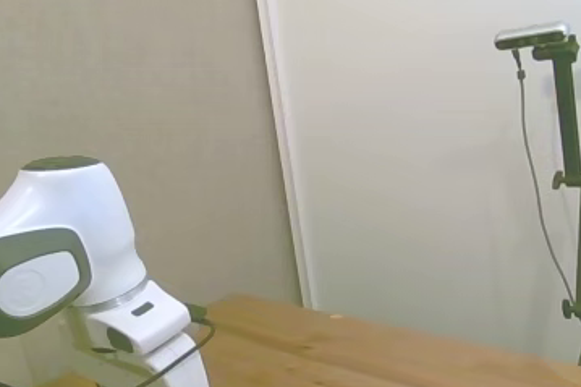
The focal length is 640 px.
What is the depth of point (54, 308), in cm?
53.3
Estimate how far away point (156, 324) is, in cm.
59.0
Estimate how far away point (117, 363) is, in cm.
64.7
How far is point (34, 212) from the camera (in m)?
0.538
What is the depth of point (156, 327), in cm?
58.7
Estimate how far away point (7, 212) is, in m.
0.533
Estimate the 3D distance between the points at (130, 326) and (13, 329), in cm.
10.0
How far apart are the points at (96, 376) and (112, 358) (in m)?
0.052
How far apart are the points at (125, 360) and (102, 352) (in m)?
0.024
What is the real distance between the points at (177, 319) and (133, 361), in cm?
7.3
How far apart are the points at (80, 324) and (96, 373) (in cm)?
10.5
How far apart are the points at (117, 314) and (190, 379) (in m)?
0.092
